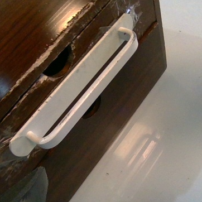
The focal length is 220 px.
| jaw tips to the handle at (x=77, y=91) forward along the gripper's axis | 15.8 cm |
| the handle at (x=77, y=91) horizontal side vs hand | Left |
